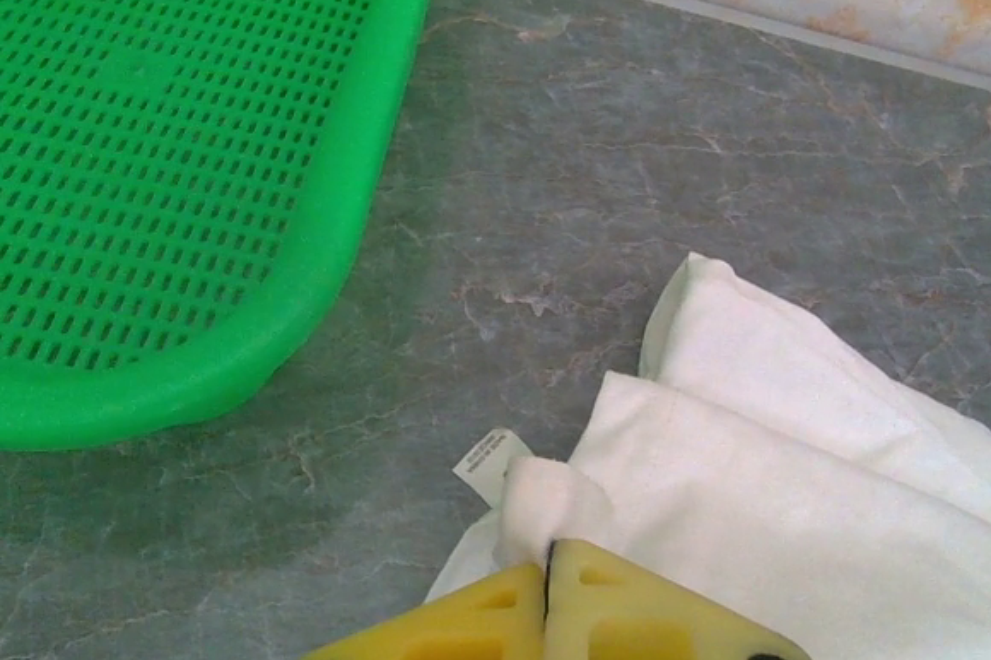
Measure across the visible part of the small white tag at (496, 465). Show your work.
Actual size ≈ 2.5 cm
Endpoints: (474, 490), (520, 440)
Size in the image = sqrt((520 - 474)^2 + (490 - 440)^2) = 68 px
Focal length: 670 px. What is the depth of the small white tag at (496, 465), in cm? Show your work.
Distance from the camera = focal length * actual size / size in the image = 670 * 2.5 / 68 = 24.6 cm
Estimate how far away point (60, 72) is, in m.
0.29
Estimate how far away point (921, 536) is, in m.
0.21
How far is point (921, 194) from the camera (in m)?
0.35
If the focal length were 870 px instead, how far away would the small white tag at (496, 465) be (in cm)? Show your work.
Distance from the camera = focal length * actual size / size in the image = 870 * 2.5 / 68 = 32.0 cm
